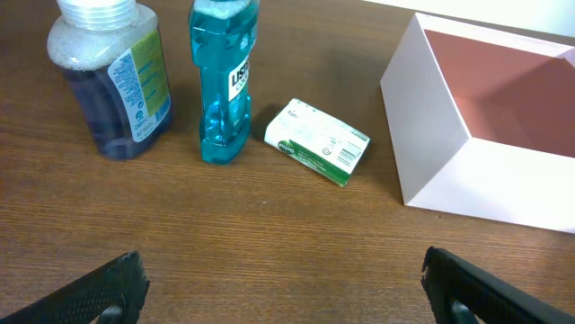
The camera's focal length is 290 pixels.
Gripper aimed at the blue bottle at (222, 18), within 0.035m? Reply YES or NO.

NO

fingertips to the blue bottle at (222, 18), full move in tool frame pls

left by 0.038m, up by 0.073m and forward by 0.117m

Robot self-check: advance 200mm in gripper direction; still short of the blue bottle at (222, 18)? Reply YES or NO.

NO

